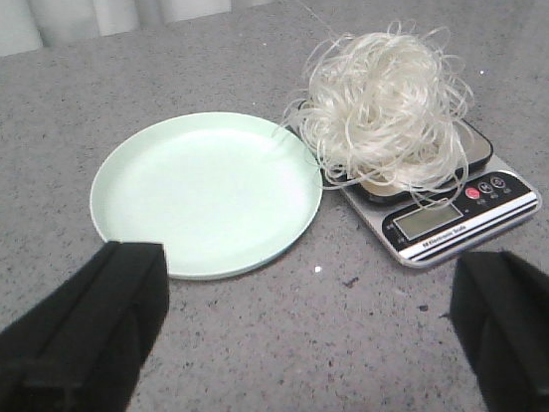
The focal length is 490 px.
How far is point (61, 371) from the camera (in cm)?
6.9
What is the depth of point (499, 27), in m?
0.672
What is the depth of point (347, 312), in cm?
34.3
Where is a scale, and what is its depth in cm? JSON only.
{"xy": [497, 199], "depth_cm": 40.3}
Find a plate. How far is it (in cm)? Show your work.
Pixel: (221, 188)
Endpoints: (91, 196), (320, 196)
Size in pixels = 320 - 91 = 229 px
True size ≈ 18.0 cm
Depth = focal length · true size / size in pixels = 490 · 18.0 / 229 = 38.5 cm
